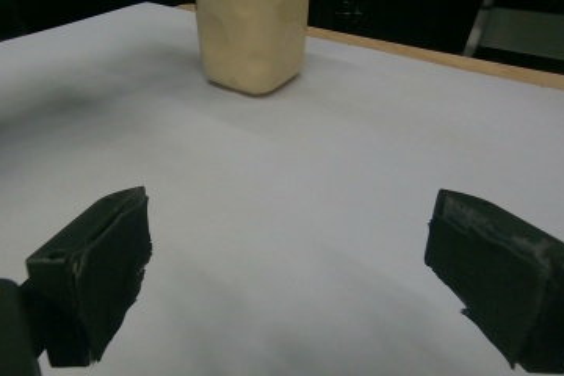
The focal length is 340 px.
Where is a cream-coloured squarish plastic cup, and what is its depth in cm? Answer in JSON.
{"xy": [253, 30], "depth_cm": 27.4}
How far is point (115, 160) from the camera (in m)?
0.253
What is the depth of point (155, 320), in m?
0.158
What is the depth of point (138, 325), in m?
0.157
